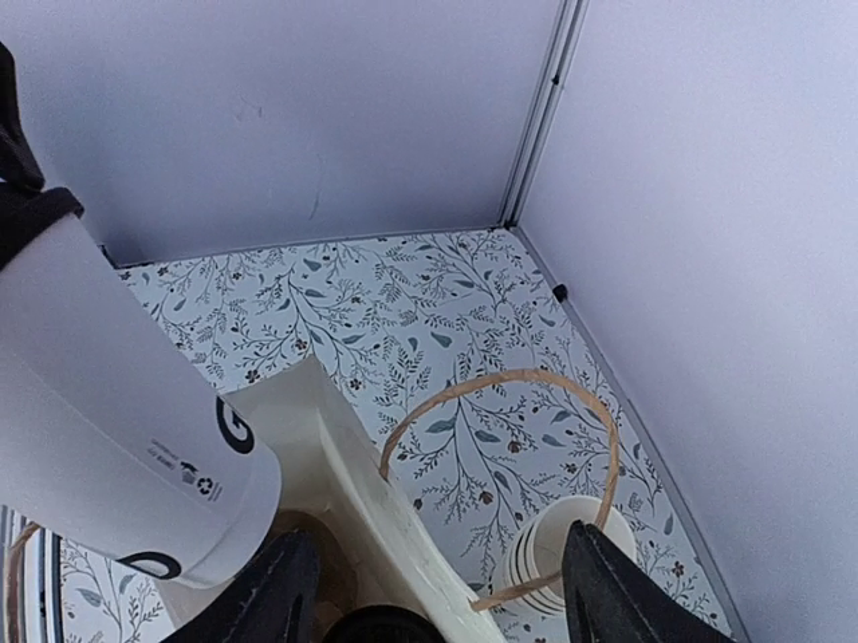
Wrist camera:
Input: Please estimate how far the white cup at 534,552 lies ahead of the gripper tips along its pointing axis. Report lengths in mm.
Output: I'd say 126 mm.
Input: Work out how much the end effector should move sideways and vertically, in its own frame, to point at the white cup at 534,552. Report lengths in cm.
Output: It's 7.1 cm to the right and 18.2 cm down in the gripper's frame.
